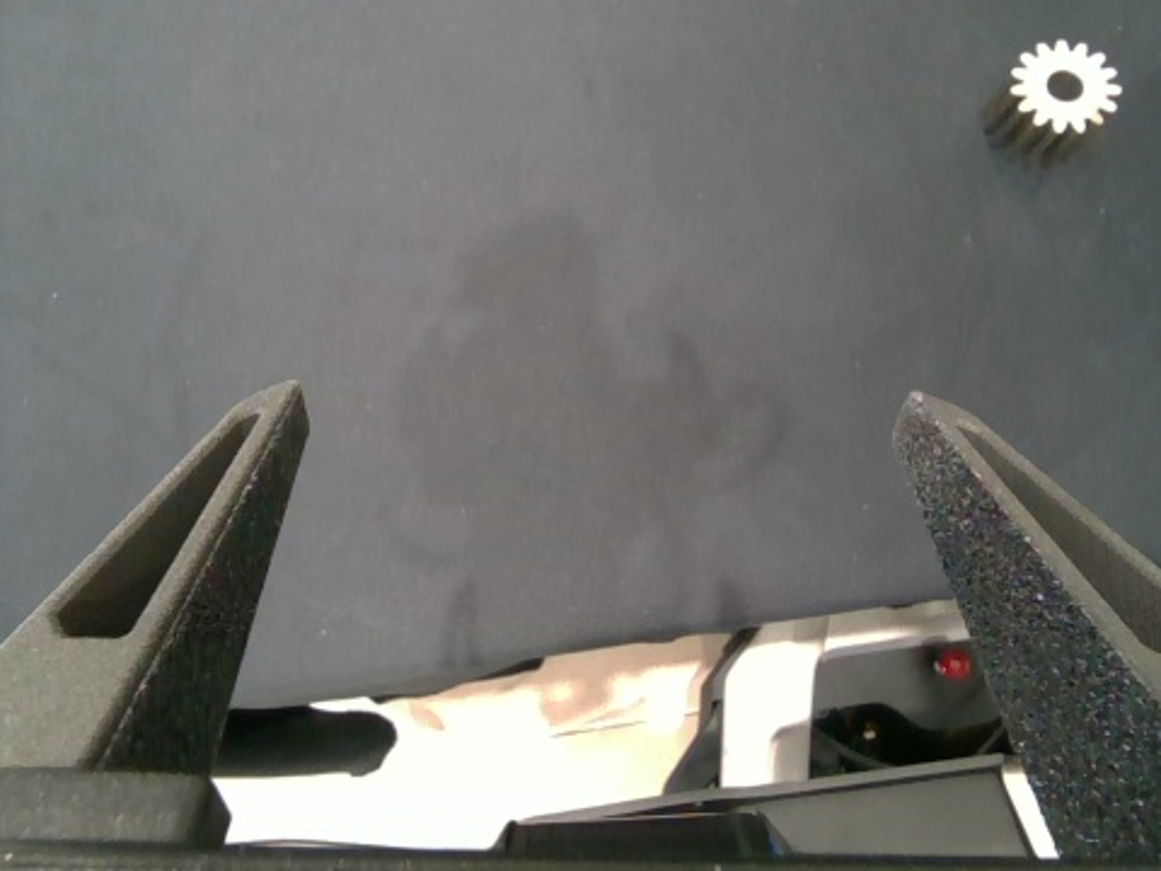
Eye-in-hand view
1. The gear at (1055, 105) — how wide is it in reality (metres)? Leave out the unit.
0.039
